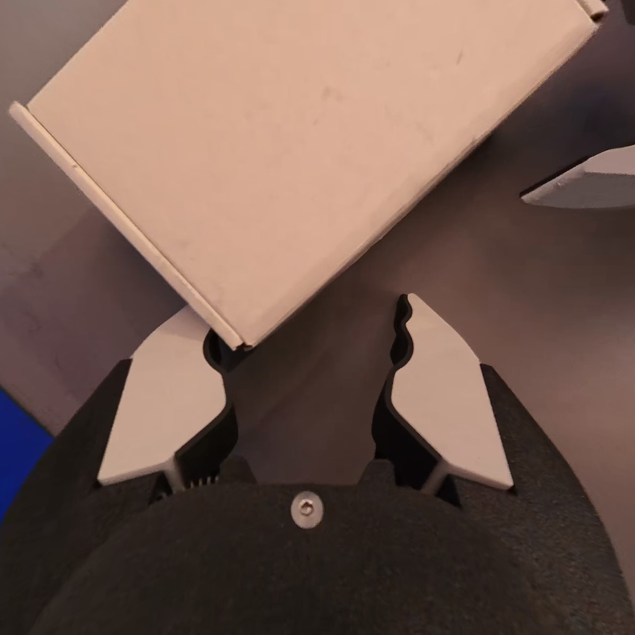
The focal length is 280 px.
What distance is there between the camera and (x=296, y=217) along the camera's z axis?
0.087 meters

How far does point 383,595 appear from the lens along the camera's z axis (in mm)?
41

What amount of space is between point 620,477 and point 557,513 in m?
0.155

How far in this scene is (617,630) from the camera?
43 millimetres

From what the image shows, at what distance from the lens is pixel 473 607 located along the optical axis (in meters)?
0.041

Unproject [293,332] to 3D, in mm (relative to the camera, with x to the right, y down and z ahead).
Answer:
(-12, 7, 144)

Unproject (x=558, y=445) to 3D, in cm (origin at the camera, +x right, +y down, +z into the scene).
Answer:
(12.5, 6.6, 15.0)

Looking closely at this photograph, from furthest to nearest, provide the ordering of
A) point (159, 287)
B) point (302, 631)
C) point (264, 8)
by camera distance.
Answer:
point (159, 287) → point (264, 8) → point (302, 631)

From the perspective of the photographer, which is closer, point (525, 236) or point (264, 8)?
point (264, 8)

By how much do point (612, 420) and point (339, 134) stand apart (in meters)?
0.193

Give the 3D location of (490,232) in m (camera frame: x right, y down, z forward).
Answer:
(0.087, -0.043, 0.143)

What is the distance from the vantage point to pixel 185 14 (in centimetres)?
8.1

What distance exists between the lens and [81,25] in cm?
13.2

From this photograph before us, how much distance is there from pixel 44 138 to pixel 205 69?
53mm

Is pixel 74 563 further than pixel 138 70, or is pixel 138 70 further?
pixel 138 70

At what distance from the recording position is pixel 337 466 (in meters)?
0.148

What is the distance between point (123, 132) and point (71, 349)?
11.5cm

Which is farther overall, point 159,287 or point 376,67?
point 159,287

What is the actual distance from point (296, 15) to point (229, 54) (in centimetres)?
2.3

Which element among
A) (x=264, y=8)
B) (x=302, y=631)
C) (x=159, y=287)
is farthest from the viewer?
(x=159, y=287)

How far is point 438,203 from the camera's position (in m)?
0.142

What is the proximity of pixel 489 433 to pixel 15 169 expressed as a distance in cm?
22.7

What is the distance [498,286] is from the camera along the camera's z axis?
0.145 m
